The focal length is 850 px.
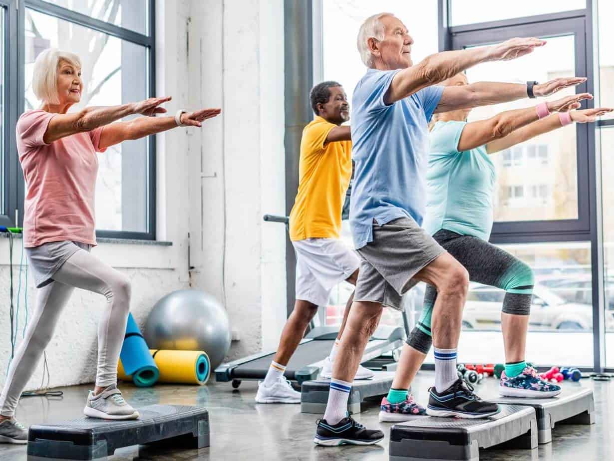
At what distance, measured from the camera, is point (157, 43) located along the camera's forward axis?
6.49m

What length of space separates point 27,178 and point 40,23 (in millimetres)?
2647

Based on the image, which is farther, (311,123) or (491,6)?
(491,6)

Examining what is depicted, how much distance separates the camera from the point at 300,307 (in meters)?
4.26

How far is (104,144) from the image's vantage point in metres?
3.41

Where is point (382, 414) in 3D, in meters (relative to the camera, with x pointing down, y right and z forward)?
(0.72, 0.29, 3.31)

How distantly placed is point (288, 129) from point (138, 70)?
1.21 m

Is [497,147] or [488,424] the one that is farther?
[497,147]

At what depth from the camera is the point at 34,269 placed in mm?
3195

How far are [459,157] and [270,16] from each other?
3.50m

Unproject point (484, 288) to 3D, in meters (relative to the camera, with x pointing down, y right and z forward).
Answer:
(0.42, 1.29, 6.16)

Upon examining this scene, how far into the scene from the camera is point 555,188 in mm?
5926

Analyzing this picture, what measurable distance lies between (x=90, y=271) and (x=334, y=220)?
1542 millimetres

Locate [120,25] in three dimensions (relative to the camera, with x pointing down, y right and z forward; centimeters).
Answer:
(-152, -138, 631)

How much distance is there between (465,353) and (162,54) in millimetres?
3174

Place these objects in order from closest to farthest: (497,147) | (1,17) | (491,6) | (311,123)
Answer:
(497,147) < (311,123) < (1,17) < (491,6)

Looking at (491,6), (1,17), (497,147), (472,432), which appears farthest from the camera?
(491,6)

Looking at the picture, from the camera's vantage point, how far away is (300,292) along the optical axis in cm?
425

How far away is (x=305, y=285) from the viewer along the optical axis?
167 inches

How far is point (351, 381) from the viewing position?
299 centimetres

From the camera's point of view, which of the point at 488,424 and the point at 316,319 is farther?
the point at 316,319

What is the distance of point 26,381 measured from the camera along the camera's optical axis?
10.9 ft

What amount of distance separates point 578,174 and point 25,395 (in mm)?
3873
